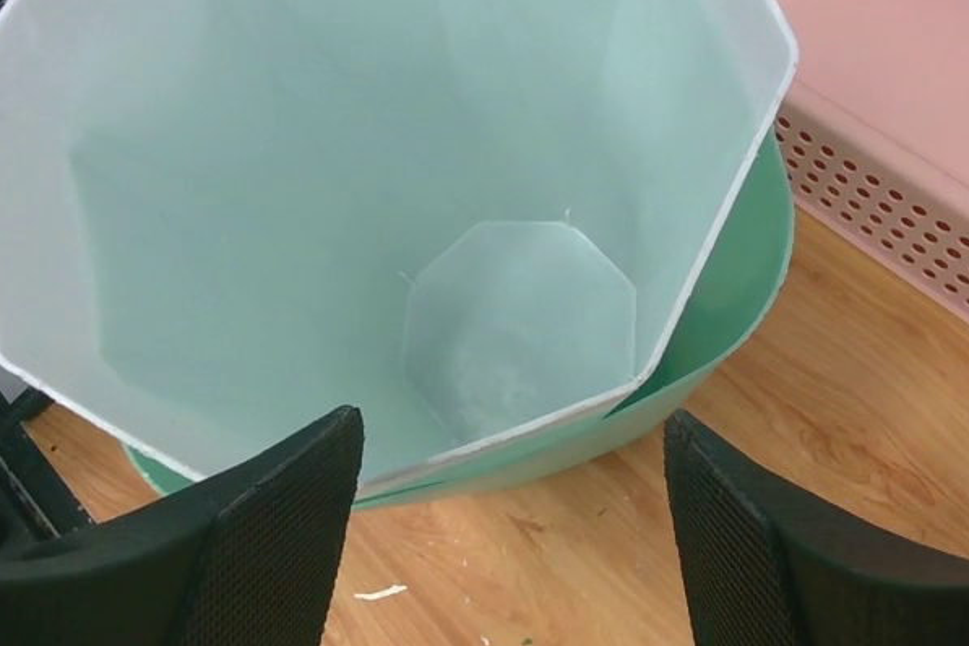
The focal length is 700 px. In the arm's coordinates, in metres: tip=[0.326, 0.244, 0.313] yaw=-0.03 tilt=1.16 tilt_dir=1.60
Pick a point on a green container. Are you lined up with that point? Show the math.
Green container: at (749, 262)
Spot straight below the gripper: (514, 424)
Error right in the image: about 0.060 m
Error up in the image: about 0.051 m
Image right, in the arm's axes = (cos(yaw), sin(yaw)) = (cos(-0.03), sin(-0.03)) = (1.000, -0.030)
Image up, in the arm's axes = (-sin(yaw), cos(yaw)) = (0.030, 1.000)
Move = error right * image right + error up * image up = 0.060 * (1.000, -0.030) + 0.051 * (0.030, 1.000) = (0.062, 0.049) m
Target = tip + move = (0.326, 0.244) + (0.062, 0.049) = (0.388, 0.293) m
Length of the move = sqrt(0.062^2 + 0.049^2) = 0.079 m
Lined up (within 0.02 m)? 0.079 >= 0.02, so no
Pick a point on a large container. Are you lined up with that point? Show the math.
Large container: at (356, 167)
Spot straight below the gripper: (514, 424)
Error right in the image: about -0.109 m
Error up in the image: about 0.157 m
Image right, in the arm's axes = (cos(yaw), sin(yaw)) = (cos(-0.03), sin(-0.03)) = (1.000, -0.030)
Image up, in the arm's axes = (-sin(yaw), cos(yaw)) = (0.030, 1.000)
Move = error right * image right + error up * image up = -0.109 * (1.000, -0.030) + 0.157 * (0.030, 1.000) = (-0.104, 0.160) m
Target = tip + move = (0.326, 0.244) + (-0.104, 0.160) = (0.222, 0.404) m
Length of the move = sqrt((-0.104)^2 + 0.160^2) = 0.191 m
Lined up (within 0.02 m)? 0.191 >= 0.02, so no
